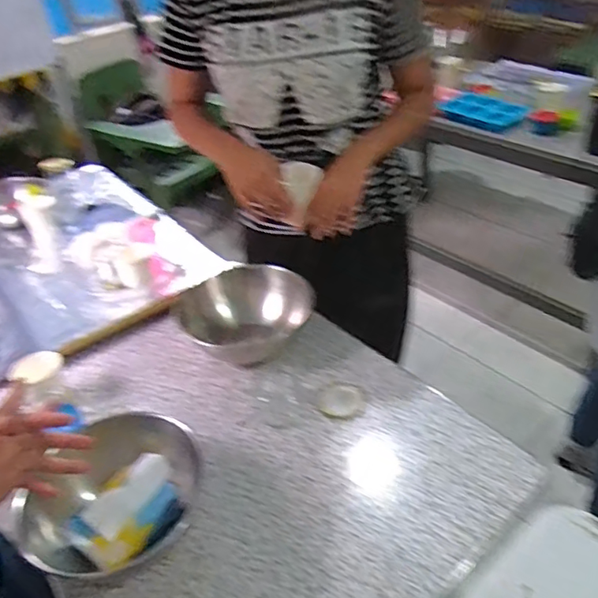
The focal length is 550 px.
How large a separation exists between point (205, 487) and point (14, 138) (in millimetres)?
1940

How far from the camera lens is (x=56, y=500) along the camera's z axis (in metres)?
0.73

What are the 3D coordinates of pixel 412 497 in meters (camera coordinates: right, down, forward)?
(0.152, 0.267, 0.744)

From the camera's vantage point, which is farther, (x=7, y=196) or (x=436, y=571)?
(x=7, y=196)

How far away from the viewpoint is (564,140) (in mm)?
1475

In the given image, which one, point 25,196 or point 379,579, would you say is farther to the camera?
point 25,196

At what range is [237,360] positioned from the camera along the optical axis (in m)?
0.96

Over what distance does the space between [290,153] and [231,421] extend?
1.506ft

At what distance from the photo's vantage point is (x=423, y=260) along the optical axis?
1921mm

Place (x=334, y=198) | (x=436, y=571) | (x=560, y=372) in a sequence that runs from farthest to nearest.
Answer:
(x=560, y=372) > (x=334, y=198) > (x=436, y=571)

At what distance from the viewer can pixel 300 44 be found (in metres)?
0.85

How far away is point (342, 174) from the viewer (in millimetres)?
910

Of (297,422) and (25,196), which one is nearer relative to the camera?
(297,422)

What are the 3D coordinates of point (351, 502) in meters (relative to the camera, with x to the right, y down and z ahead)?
(0.071, 0.275, 0.749)

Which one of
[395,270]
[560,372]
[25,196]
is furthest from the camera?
[560,372]

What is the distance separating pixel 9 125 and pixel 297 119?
169.8 centimetres

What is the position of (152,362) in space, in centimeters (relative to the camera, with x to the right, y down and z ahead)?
(-26.5, 11.5, 99.9)

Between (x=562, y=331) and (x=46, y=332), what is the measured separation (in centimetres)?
144.5

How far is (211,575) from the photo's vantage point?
683 mm

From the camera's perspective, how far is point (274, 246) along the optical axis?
1.11 metres

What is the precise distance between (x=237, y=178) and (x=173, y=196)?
1294mm

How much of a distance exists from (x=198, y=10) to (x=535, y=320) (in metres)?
1.37

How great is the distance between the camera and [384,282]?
1093 millimetres
